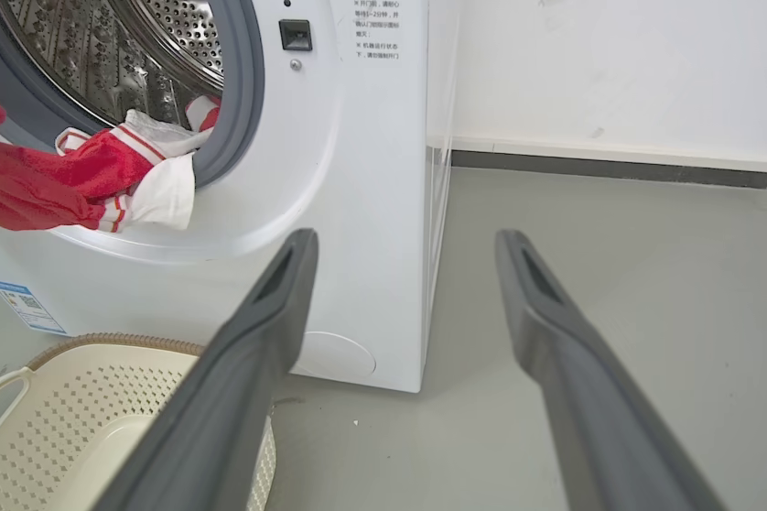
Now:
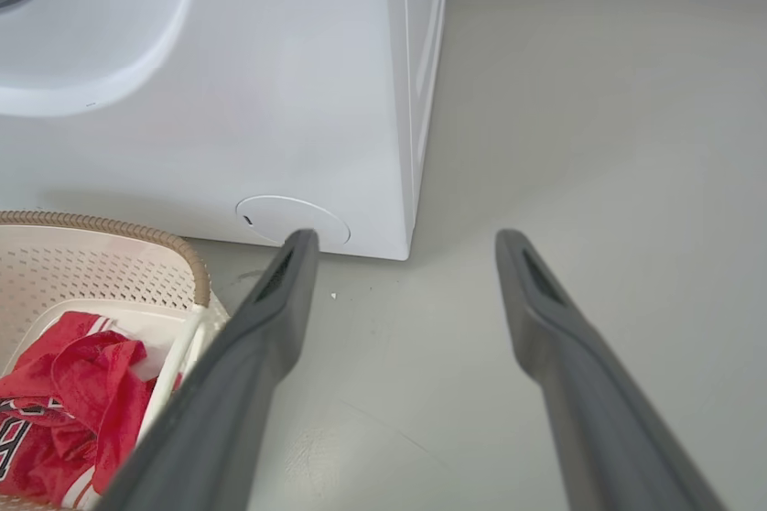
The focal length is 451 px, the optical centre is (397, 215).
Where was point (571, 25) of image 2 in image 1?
[549, 204]
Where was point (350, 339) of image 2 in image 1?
[368, 460]
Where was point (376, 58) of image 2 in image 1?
[412, 244]
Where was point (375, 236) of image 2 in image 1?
[395, 368]
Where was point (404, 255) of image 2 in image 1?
[417, 387]
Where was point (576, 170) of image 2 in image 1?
hidden
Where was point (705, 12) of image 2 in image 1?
[654, 197]
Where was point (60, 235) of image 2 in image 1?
[150, 355]
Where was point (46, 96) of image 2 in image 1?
[172, 251]
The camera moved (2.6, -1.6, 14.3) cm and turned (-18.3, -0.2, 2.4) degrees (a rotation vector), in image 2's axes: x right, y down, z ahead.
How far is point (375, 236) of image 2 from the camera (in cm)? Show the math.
Same point in image 1: (395, 368)
Lens distortion: small
With the camera's turn undone = (395, 368) rotated by (18.3, 0.2, -2.4) degrees = (400, 218)
Shift in x = 400 - 375 = 25 px
Pixels from centre = 400 - 397 = 3 px
Depth = (focal length · move right - pixels from centre · move ahead) / shift = (451 · 2.6 - 3 · 14.3) / 25 = (1172.6 - 42.9) / 25 = 1129.7 / 25 = 45.2 cm
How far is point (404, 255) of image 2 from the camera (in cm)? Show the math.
Same point in image 1: (417, 387)
Lens distortion: small
With the camera's turn undone = (417, 387) rotated by (18.3, 0.2, -2.4) degrees = (421, 234)
Shift in y = 234 - 255 = -21 px
Pixels from centre = 234 - 215 = 19 px
Depth = (focal length · move down - pixels from centre · move ahead) / shift = (451 · (-1.6) - 19 · 14.3) / (-21) = (-721.6 - 271.7) / (-21) = -993.3 / (-21) = 47.3 cm
